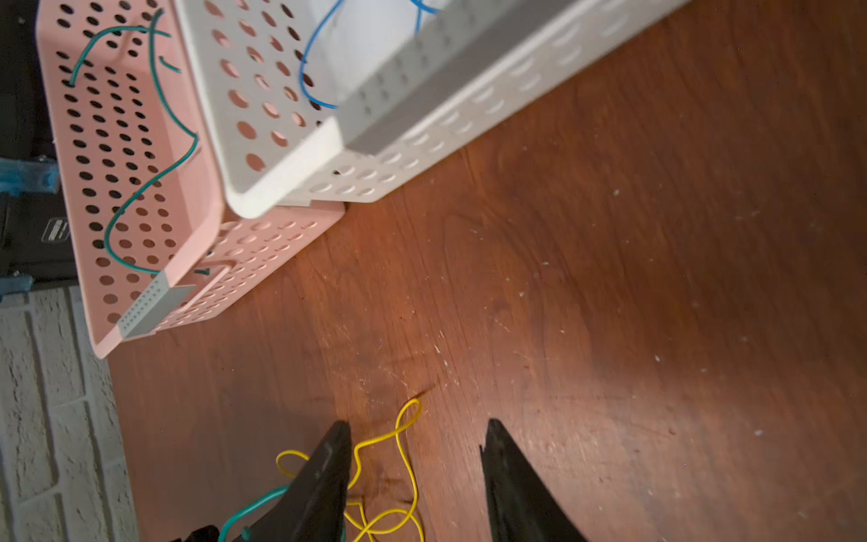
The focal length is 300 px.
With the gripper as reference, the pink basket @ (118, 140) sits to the left.
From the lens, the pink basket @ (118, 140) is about 278 mm away.
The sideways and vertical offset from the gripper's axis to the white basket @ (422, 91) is 0 mm to the right and 90 mm up.
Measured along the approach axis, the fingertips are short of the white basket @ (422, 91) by 25 mm.
